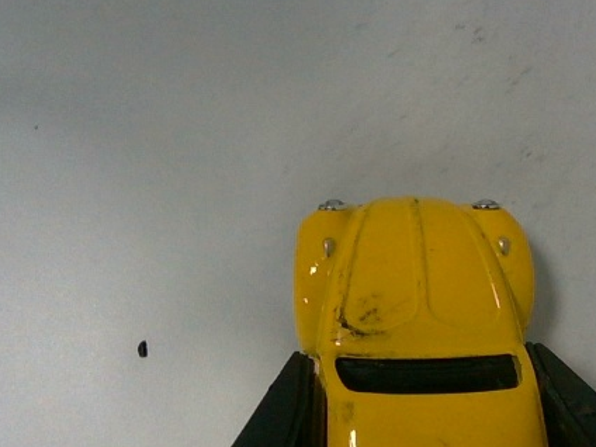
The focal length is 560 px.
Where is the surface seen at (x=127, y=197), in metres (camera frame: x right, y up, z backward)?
(-0.039, 0.006, -0.133)

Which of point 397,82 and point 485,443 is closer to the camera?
point 485,443

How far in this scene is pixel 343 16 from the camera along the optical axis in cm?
14.2

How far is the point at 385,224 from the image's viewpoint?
100mm

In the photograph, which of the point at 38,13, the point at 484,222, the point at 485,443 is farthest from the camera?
the point at 38,13

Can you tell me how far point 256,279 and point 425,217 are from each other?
0.041m

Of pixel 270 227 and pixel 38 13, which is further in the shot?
pixel 38 13

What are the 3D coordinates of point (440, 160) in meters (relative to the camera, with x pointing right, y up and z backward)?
(0.034, 0.015, -0.130)

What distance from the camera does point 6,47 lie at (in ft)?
0.486

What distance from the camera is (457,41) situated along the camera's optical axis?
138 millimetres

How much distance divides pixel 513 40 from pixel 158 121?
90 mm

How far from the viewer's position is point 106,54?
14.4 cm

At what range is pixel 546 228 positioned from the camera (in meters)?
0.124

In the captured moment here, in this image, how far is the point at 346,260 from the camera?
0.318 ft

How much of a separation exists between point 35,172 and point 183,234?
0.039m

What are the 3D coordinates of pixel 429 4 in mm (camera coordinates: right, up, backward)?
(34, 56, -142)

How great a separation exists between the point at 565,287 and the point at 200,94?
0.096 m

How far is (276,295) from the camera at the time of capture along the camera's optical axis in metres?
0.121

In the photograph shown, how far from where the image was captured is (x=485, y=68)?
5.34 inches

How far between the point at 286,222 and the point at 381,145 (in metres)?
0.029

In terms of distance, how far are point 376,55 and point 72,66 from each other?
7.5cm

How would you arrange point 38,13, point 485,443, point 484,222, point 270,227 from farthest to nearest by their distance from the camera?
point 38,13 > point 270,227 > point 484,222 > point 485,443
